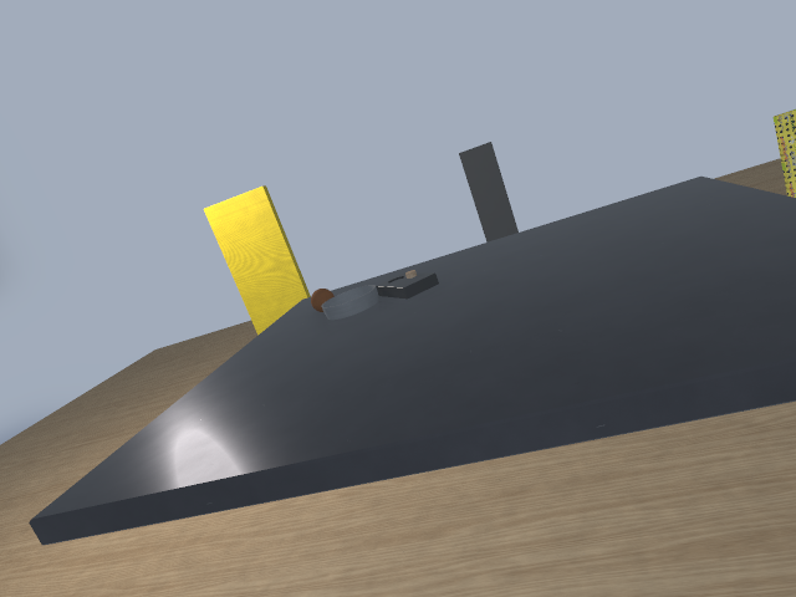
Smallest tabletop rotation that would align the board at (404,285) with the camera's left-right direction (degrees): 62 degrees
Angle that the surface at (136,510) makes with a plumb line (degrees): 0 degrees
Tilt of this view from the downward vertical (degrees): 77 degrees
